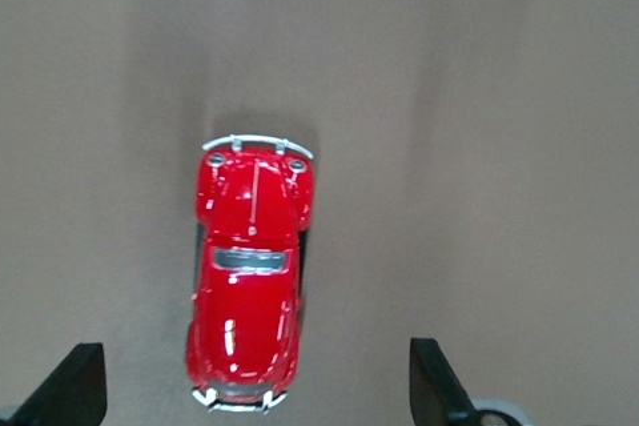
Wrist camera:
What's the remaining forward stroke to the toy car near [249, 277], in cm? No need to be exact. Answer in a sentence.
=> The gripper's remaining advance to be level with the toy car near [249, 277] is 2 centimetres.
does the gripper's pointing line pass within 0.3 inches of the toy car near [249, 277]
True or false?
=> False.
